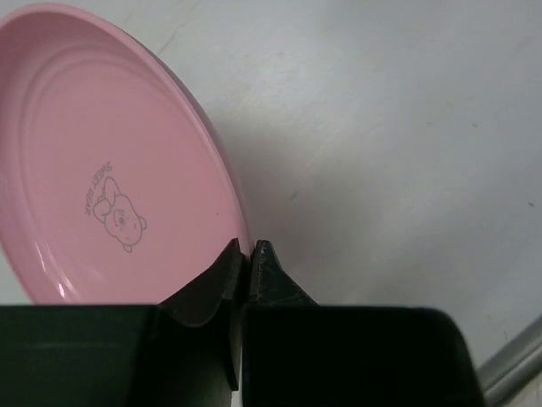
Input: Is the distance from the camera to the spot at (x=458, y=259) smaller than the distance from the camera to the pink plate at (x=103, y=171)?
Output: No
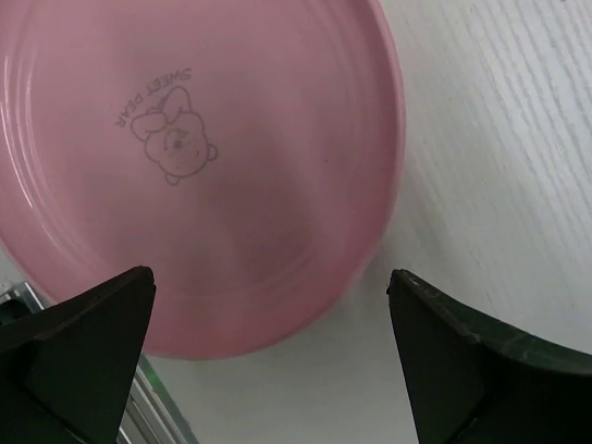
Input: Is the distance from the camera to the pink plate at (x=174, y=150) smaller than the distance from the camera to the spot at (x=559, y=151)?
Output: No
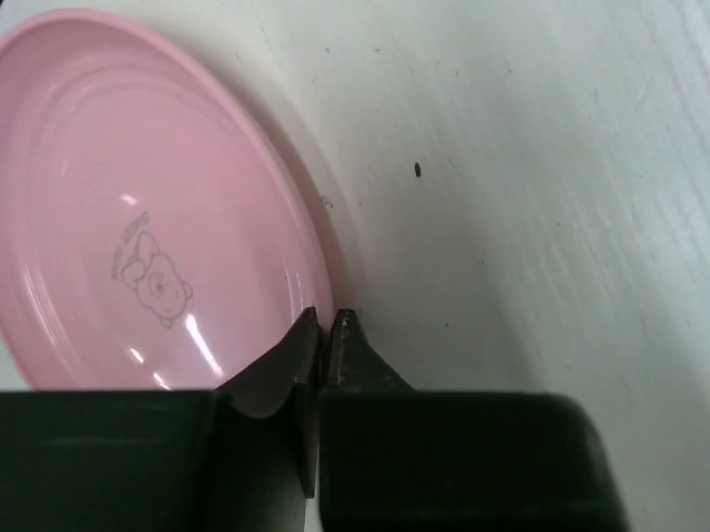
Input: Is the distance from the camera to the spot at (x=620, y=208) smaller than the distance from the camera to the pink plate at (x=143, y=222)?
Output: Yes
